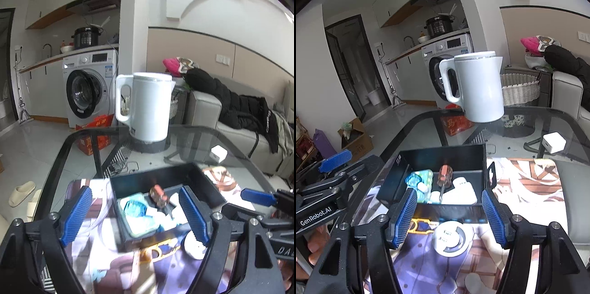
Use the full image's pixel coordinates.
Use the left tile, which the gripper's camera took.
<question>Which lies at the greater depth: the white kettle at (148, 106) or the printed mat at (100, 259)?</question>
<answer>white kettle</answer>
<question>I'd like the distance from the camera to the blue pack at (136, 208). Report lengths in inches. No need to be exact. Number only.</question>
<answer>9</answer>
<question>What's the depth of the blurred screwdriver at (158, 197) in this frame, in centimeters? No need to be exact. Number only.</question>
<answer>26</answer>
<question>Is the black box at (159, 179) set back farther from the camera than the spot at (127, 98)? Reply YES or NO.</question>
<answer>NO</answer>
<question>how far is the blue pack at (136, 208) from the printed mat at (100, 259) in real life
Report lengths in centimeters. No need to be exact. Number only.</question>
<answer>11</answer>
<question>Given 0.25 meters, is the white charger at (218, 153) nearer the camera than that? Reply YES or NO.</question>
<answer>NO</answer>
